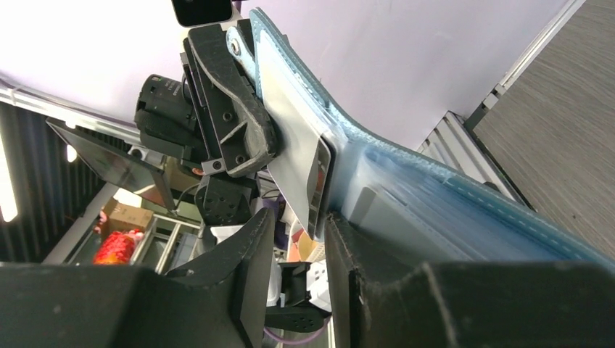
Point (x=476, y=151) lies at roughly 0.527 metres from the camera.
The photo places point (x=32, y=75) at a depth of 0.595 metres.
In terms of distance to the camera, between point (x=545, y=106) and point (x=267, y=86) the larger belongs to point (x=545, y=106).
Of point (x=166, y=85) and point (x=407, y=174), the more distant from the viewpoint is point (x=166, y=85).
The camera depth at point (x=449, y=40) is 0.552 metres.
